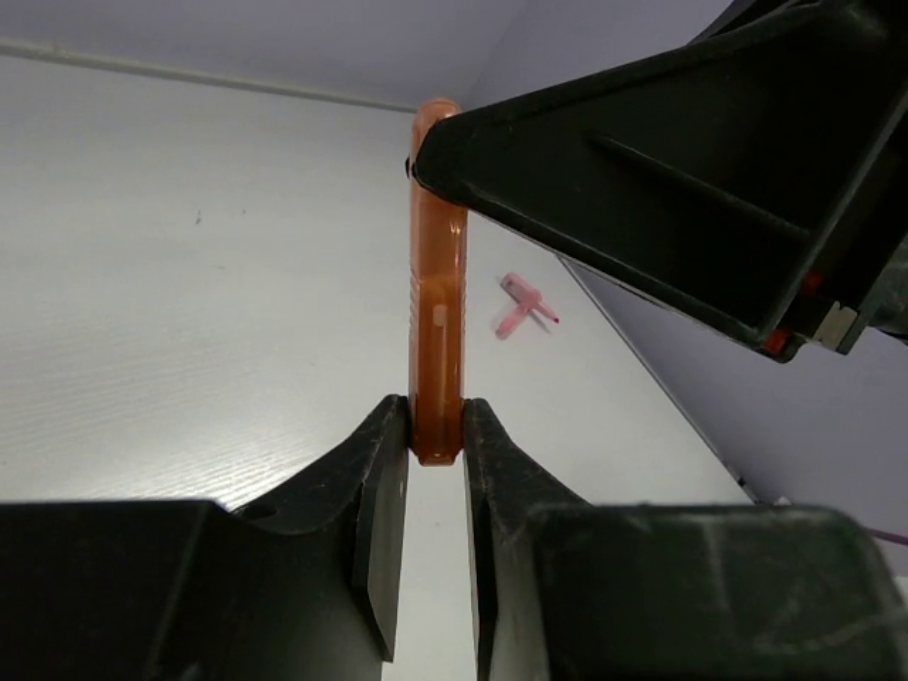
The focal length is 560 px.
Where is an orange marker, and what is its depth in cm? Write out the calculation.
Position in the image: (437, 284)
Opposite edges: (410, 282), (464, 282)
Apparent span = 464 - 410 = 54 px
Actual span ~ 1.3 cm
Distance = focal length * actual span / apparent span = 560 * 1.3 / 54 = 13.5 cm
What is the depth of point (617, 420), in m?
0.60
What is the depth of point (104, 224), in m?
0.40
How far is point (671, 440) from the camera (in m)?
0.64
